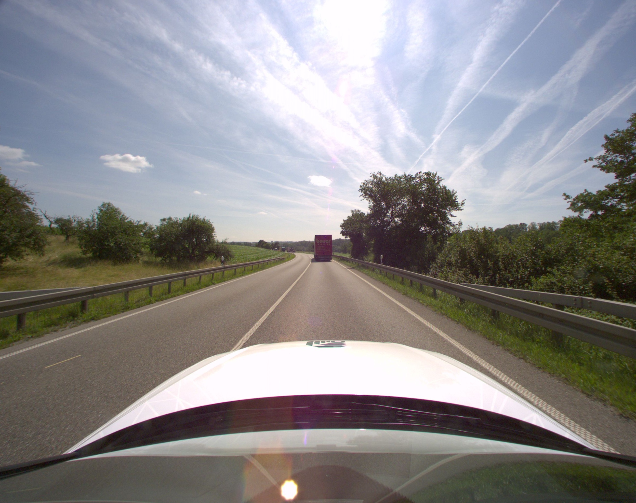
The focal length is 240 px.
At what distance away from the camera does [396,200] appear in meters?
23.1

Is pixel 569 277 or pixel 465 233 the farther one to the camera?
pixel 465 233

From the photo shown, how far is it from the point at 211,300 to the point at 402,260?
16.6 meters

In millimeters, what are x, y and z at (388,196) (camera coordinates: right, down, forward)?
(6094, -4921, 22083)

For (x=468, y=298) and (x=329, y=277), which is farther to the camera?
(x=329, y=277)

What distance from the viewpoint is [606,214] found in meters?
23.3

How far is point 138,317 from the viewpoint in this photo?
229 inches

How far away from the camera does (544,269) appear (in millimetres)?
8099

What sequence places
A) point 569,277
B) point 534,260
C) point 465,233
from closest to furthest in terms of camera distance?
1. point 569,277
2. point 534,260
3. point 465,233

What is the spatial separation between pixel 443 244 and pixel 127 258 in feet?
112

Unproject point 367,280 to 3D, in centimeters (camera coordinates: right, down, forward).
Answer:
(232, 155, 1221)

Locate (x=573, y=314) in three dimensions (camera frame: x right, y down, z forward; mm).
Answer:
(3308, 842, 3132)

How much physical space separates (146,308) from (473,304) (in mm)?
8669

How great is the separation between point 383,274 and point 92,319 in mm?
11643

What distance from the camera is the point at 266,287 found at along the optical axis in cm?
1045

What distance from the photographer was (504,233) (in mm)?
10813

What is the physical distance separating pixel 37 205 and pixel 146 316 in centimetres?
2313

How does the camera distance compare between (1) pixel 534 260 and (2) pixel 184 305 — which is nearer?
(2) pixel 184 305

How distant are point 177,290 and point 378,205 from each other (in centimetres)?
1834

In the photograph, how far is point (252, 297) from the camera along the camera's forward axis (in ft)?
26.6

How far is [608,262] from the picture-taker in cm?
672

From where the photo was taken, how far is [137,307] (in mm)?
6931

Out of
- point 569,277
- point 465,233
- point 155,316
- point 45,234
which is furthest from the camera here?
point 45,234
